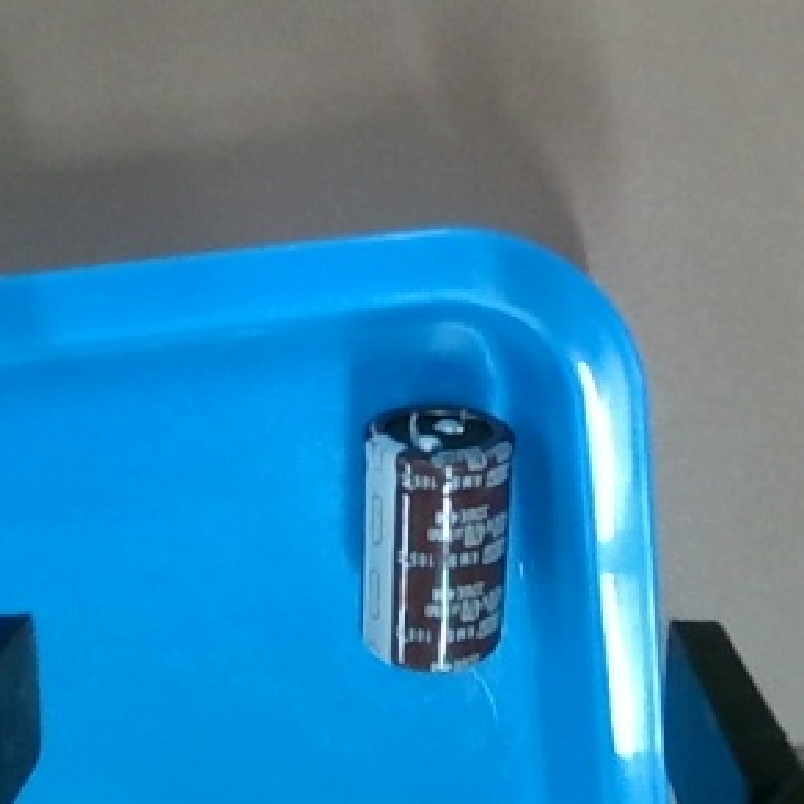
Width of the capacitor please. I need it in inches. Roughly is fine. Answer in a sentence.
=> The width across the capacitor works out to 1 inch.
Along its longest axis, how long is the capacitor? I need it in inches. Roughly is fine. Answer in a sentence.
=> Physically, the capacitor is about 2 inches in length.
